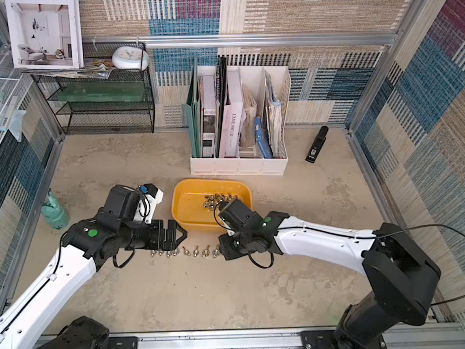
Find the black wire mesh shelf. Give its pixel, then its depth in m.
(117, 103), 1.162 m
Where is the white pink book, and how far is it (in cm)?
(231, 129), 101.5 cm
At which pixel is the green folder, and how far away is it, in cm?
(193, 103), 85.6 cm
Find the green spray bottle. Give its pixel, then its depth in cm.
(58, 217), 92.8 cm
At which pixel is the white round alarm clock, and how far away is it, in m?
(124, 57), 0.909 m
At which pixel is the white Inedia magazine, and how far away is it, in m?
(43, 2), 0.783 m
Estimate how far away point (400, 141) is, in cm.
99.5
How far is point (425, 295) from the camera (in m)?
0.457
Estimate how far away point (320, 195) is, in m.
1.053
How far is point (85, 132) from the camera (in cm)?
123.9
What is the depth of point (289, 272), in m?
0.880
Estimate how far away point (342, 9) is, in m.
0.909
